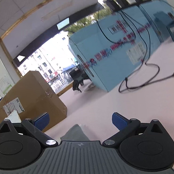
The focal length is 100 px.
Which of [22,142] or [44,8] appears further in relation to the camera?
[44,8]

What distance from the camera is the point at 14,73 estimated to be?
166.3cm

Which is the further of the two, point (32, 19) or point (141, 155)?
point (32, 19)

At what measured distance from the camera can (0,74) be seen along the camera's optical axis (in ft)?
4.535

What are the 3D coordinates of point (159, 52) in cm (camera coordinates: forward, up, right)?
(40.4, 18.2, 38.4)

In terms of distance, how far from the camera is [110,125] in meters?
0.231

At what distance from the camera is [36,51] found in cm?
344.8

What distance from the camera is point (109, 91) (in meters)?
0.407

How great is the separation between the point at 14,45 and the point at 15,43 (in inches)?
3.18

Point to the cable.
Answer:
(147, 83)

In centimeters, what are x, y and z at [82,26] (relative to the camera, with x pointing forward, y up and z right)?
(359.6, 250.8, -16.1)

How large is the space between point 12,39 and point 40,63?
1.592 metres

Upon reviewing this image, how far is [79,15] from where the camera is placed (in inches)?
129.29

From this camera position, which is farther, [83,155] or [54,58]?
[54,58]

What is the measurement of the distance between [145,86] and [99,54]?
223 millimetres

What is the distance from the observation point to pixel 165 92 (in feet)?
0.621

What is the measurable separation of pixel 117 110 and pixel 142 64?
298mm

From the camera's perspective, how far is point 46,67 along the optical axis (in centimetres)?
369.7
